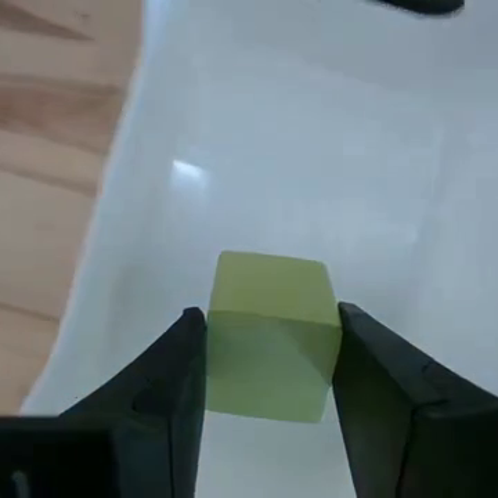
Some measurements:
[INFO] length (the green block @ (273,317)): 38mm
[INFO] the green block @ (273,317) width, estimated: 27mm
